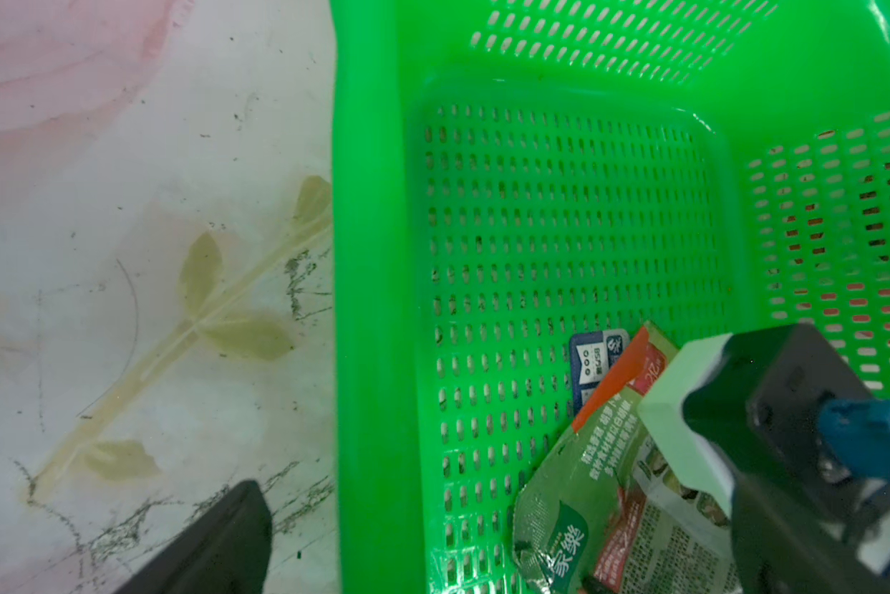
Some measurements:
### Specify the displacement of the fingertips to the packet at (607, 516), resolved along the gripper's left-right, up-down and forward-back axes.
44 mm to the right, 101 mm down and 66 mm forward.

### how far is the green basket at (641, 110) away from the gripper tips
Roughly 220 mm.

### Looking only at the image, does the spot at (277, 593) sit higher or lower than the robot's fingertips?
Lower.

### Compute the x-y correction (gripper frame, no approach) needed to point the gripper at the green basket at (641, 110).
77 mm to the right and 24 mm up.

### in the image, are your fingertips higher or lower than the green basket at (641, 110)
Lower.

